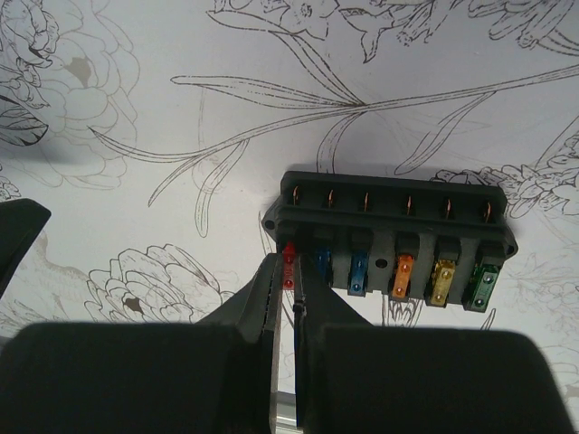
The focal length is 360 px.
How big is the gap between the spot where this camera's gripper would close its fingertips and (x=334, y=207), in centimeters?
3.3

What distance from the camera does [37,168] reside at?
0.651 ft

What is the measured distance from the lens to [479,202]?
146 mm

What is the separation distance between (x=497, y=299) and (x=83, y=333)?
0.19m

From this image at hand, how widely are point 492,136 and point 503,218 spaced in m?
0.03

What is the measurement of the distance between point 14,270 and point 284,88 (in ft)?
0.48

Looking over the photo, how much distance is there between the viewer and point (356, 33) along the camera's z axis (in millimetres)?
129

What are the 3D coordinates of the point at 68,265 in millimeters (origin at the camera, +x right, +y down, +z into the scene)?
(-152, 32, 240)

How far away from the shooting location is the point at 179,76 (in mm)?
152

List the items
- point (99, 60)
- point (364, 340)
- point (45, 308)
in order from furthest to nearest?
point (45, 308)
point (99, 60)
point (364, 340)

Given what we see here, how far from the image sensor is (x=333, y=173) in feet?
0.53

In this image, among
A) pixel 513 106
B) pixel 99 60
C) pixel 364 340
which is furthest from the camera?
pixel 99 60

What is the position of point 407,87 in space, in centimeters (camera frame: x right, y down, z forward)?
(4.4, -5.0, 13.4)

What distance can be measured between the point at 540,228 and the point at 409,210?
5.9cm

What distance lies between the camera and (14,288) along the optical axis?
0.27 metres

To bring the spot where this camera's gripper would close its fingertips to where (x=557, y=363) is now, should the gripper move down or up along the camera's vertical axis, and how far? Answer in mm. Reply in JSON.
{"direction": "down", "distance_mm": 61}

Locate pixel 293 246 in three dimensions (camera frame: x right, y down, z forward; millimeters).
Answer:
(1, 12, 153)

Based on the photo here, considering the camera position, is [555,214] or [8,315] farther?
[8,315]

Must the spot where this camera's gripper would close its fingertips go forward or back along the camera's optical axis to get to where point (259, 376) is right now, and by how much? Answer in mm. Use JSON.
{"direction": "back", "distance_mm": 97}

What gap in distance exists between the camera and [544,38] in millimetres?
117

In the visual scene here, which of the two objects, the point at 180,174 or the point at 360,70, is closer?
the point at 360,70

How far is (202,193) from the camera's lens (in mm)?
183

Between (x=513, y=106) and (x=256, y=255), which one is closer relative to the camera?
(x=513, y=106)

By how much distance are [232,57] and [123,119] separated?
6.5 cm

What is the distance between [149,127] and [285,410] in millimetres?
237

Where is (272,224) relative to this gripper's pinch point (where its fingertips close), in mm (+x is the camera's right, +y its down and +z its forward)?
(-4, -15, 23)

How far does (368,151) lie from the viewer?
0.15 m
